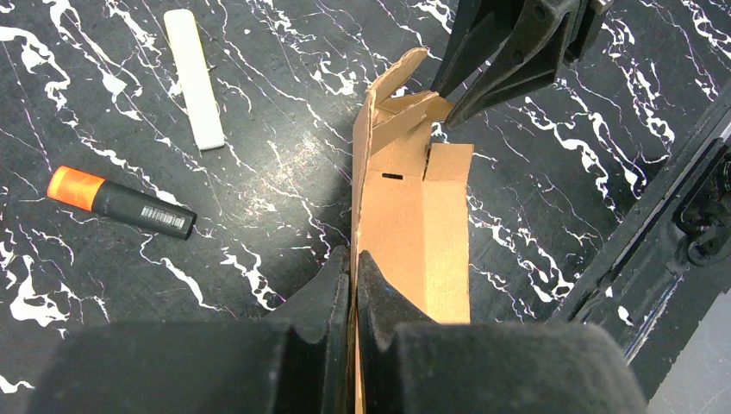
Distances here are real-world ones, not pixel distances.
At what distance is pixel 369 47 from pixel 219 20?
140 mm

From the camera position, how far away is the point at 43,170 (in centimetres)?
29.4

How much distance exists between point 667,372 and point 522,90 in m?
0.388

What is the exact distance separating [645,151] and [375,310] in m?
0.492

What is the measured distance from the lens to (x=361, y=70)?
14.20 inches

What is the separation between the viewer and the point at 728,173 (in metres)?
0.442

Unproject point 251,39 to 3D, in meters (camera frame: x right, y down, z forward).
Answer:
(-0.098, -0.157, 0.339)

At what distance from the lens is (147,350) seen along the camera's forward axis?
32 mm

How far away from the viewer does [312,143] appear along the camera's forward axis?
1.131 ft

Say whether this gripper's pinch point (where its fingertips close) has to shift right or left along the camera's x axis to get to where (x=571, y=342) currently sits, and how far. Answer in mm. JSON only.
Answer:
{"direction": "right", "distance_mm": 21}

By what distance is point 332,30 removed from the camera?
0.357 m

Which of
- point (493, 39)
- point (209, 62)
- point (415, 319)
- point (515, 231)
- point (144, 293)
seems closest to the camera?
point (415, 319)

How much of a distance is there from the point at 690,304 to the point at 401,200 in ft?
1.251

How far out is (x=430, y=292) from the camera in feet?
1.164

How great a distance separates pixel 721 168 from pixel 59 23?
708 millimetres

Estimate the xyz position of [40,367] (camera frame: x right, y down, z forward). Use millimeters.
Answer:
(-246, 122, 285)

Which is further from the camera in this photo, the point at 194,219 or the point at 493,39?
the point at 194,219

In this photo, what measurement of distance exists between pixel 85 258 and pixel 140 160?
8.9cm

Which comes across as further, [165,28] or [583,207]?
[583,207]

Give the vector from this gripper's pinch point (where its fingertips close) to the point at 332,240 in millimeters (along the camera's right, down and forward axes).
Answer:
(-22, 9, 194)

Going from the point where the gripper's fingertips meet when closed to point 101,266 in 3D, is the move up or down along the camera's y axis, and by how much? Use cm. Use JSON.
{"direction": "down", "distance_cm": 2.7}

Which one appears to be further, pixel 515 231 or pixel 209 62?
pixel 515 231

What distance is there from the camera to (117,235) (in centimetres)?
30.3

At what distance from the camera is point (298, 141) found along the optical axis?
13.47 inches

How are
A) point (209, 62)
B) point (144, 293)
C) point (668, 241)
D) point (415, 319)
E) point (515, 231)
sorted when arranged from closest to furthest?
point (415, 319) < point (144, 293) < point (209, 62) < point (515, 231) < point (668, 241)

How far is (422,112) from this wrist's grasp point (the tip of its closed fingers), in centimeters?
18.8

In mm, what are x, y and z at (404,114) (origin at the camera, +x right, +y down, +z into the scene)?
(37, -77, 297)
